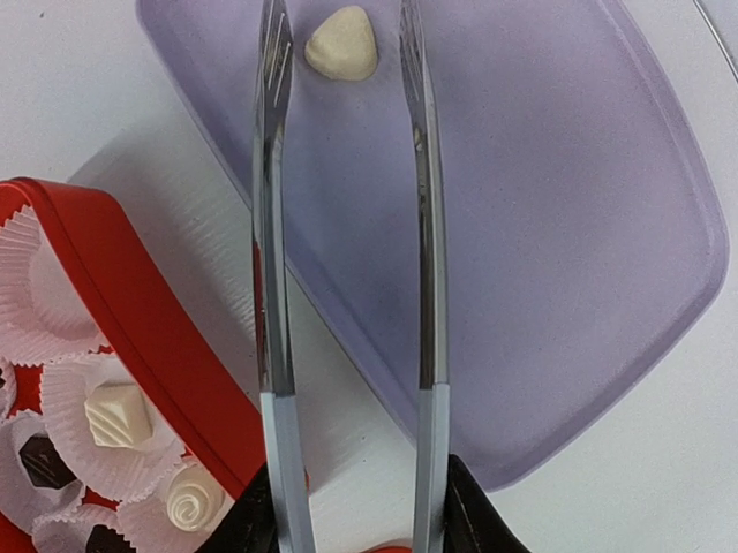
Distance of the spot at pixel 212,401 from the lens? Reply in plain English.
The spot at pixel 212,401 has a depth from the camera of 13 centimeters.
Give the depth of the spot at pixel 77,413 relative to the camera. Reply in plain English.
Looking through the camera, the spot at pixel 77,413 is about 14 centimeters away.
How far apart, point to point, are the spot at pixel 221,444 and the spot at pixel 579,180? Reply in plain English.
From the spot at pixel 221,444 to the spot at pixel 579,180 it is 19 centimeters.
what depth is the spot at pixel 379,13 at
Reply in plain English.
The spot at pixel 379,13 appears at a camera distance of 15 centimeters.
Need to know if the spot at pixel 373,105 is further from the camera than the spot at pixel 221,444. (yes/no)
Yes
What is the depth value of the spot at pixel 186,190? Reply in plain English.
The spot at pixel 186,190 lies at roughly 15 centimeters from the camera.
Estimate the distance between the camera and the spot at pixel 579,180. Reply in plain English.
From where the picture was taken, the spot at pixel 579,180 is about 17 centimeters away.
